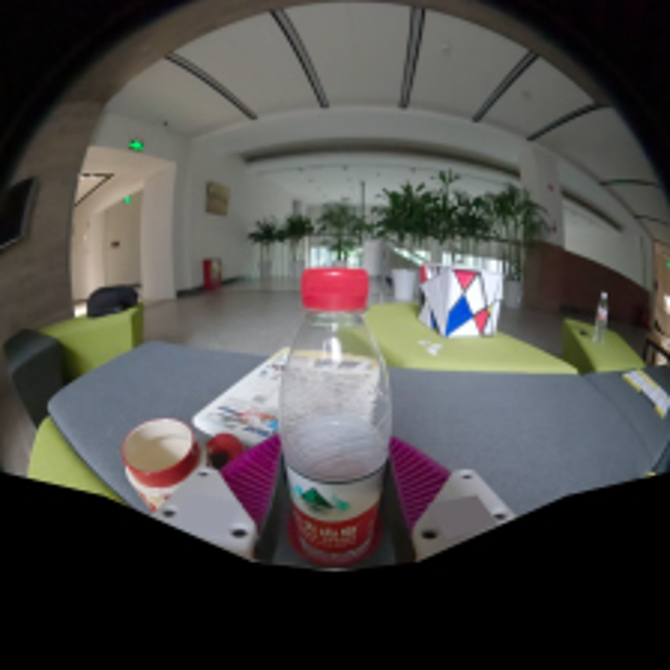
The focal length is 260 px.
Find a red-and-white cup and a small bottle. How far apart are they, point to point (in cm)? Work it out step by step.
Red-and-white cup: pixel (160, 456), depth ~ 17.4 cm
Small bottle: pixel (333, 393), depth ~ 11.6 cm
Offset across the image ~ 17.6 cm
Depth offset = 17.4 - 11.6 = 5.8 cm
Straight-line distance = sqrt(offset across the image**2 + depth offset**2) = sqrt(17.6**2 + 5.8**2) = 18.5 cm
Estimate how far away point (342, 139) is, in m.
4.173
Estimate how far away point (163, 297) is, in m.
3.944
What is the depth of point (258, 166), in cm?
515.4
